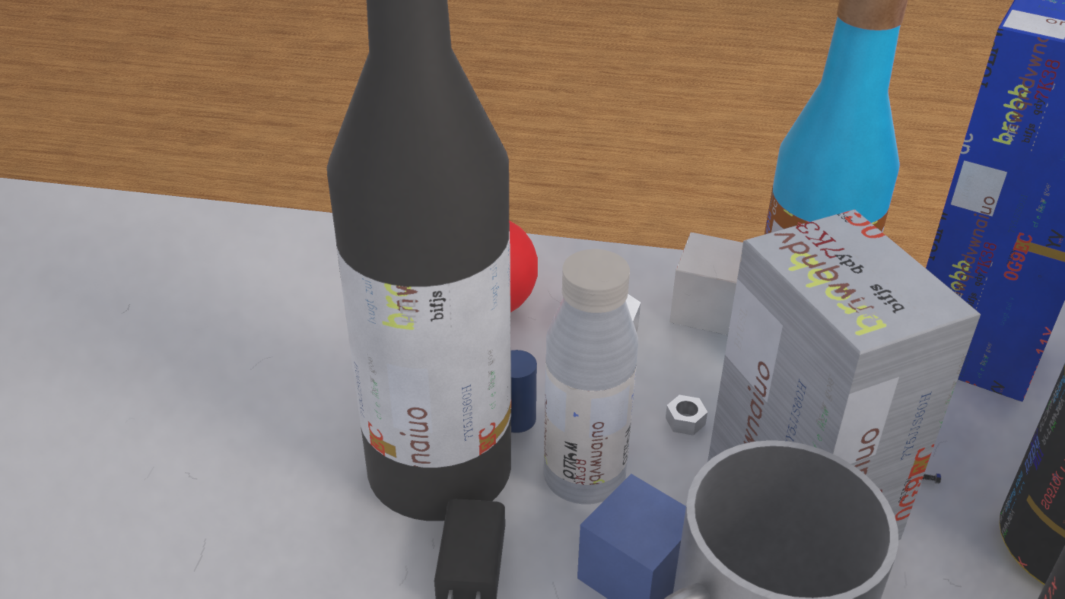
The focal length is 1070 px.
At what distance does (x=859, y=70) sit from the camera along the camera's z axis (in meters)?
0.50

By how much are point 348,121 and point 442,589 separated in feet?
0.71

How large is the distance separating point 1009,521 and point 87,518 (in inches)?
17.87

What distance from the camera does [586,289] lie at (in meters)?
0.47

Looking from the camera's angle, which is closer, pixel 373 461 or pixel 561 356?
pixel 561 356

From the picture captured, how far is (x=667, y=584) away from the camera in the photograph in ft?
1.62

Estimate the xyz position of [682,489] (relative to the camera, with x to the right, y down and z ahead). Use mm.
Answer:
(78, 98, 555)

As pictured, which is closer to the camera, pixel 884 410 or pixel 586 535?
pixel 884 410

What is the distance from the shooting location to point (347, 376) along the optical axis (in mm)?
619

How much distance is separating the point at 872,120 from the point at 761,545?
20.8 centimetres

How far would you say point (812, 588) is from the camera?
18.55 inches

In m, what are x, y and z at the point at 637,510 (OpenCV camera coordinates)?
(0.048, 0.097, 0.493)

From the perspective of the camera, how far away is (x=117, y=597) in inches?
19.74

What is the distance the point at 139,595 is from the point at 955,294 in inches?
15.36

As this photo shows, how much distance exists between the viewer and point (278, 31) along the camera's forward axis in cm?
243.6

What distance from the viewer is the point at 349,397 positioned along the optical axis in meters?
0.60

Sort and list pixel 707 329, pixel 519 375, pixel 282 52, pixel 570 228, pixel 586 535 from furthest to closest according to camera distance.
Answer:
pixel 282 52 > pixel 570 228 > pixel 707 329 > pixel 519 375 > pixel 586 535
